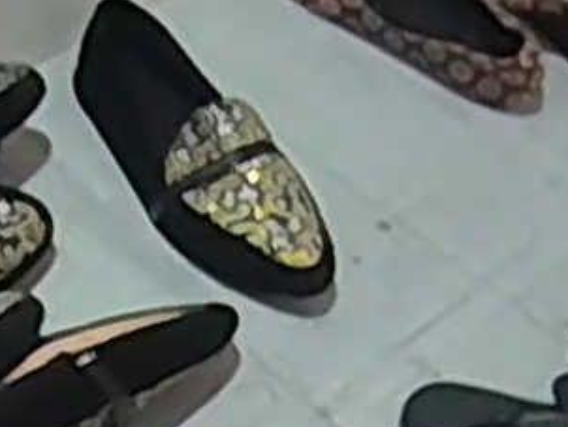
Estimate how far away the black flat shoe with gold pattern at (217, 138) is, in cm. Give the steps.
Edges: (102, 0), (308, 298)
Real span ≈ 22.5 cm
Span in the image = √((308 - 102)² + (298 - 0)²) = 362 px
Focal length ≈ 1460 px
Distance = focal length × real span / span in the image = 1460 × 22.5 / 362 = 90.7 cm
